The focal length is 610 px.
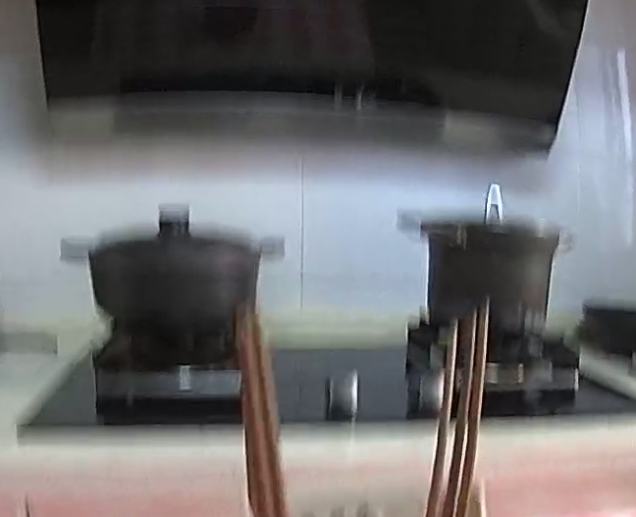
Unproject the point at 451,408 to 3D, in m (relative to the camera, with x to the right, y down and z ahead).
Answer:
(0.085, 0.090, 0.366)

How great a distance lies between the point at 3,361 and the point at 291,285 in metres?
0.526

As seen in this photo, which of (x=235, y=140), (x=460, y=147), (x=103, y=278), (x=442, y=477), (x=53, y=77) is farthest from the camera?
(x=460, y=147)

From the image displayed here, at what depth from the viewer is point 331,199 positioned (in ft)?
3.690

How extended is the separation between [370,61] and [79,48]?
45.9 centimetres

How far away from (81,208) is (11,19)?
408 millimetres

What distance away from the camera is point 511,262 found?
31.65 inches

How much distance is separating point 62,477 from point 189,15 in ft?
2.305

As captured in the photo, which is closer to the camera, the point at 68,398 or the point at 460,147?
the point at 68,398

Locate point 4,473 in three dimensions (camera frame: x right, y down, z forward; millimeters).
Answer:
(-279, 185, 463)

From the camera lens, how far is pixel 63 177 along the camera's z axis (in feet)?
3.367

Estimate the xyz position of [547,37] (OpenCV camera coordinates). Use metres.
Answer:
(0.411, -0.404, 0.976)

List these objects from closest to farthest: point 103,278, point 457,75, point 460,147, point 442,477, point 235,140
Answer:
1. point 442,477
2. point 103,278
3. point 457,75
4. point 235,140
5. point 460,147

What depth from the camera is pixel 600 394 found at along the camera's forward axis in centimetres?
77.1

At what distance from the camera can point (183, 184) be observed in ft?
3.513

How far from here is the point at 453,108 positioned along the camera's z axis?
3.408ft

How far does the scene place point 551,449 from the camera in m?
0.565

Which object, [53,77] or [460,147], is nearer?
[53,77]

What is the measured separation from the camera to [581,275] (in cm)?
124.1

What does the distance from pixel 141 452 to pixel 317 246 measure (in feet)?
2.164

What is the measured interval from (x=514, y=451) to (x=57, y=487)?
0.439 m

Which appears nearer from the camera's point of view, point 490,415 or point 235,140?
point 490,415

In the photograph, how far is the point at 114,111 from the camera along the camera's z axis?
37.41 inches
